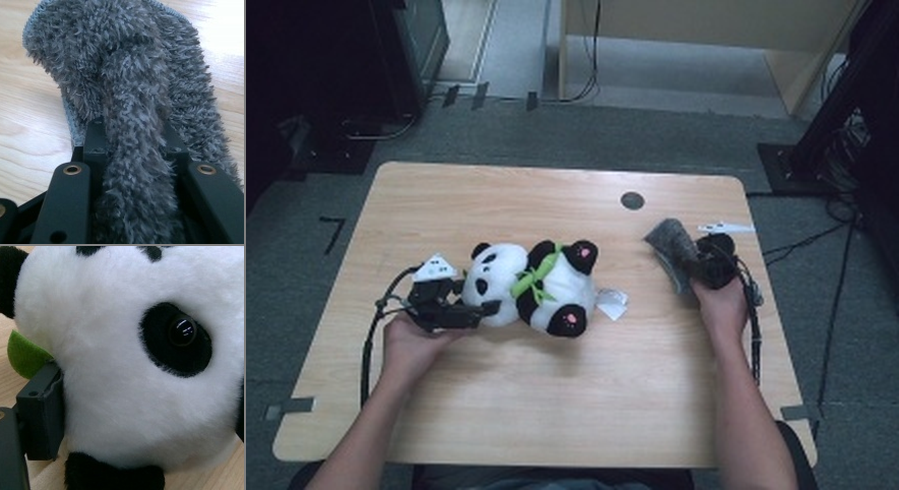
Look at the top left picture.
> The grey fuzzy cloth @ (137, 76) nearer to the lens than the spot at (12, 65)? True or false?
True.
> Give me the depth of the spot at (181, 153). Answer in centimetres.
7.8 centimetres.
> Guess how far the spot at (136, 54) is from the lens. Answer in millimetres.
92 millimetres.
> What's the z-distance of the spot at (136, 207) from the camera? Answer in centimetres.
6.9 centimetres.
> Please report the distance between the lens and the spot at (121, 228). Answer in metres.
0.068 metres.
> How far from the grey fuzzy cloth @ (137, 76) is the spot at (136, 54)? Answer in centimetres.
1.1 centimetres.
